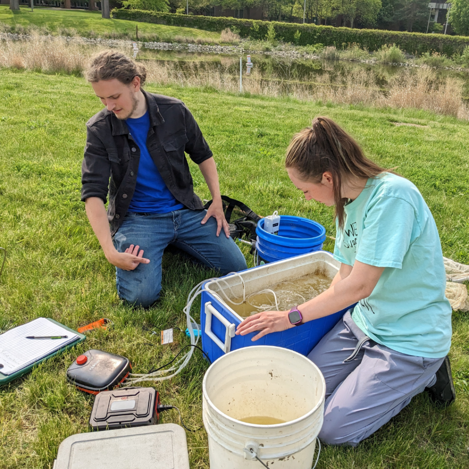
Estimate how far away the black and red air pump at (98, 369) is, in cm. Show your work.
Edge pixels: (66, 371), (131, 370)
Real span parallel to the image plane ≈ 31.5 cm
Apparent span = √((131 − 66)² + (371 − 370)²) = 65 px
Focal length ≈ 410 px
Depth = focal length × real span / apparent span = 410 × 31.5 / 65 = 198.7 cm
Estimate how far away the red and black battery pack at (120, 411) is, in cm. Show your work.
Edge pixels: (91, 411), (160, 403)
Real span parallel to the image plane ≈ 29.5 cm
Apparent span = √((160 − 91)² + (411 − 403)²) = 69 px
Depth = focal length × real span / apparent span = 410 × 29.5 / 69 = 175.3 cm
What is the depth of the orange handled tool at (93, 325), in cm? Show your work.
Edge pixels: (79, 332), (110, 320)
Real span parallel to the image plane ≈ 19.2 cm
Apparent span = √((110 − 79)² + (332 − 320)²) = 33 px
Depth = focal length × real span / apparent span = 410 × 19.2 / 33 = 238.5 cm
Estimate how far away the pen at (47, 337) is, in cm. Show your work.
Edge pixels: (26, 338), (68, 336)
Real span parallel to the image plane ≈ 22.9 cm
Apparent span = √((68 − 26)² + (338 − 336)²) = 42 px
Depth = focal length × real span / apparent span = 410 × 22.9 / 42 = 223.5 cm
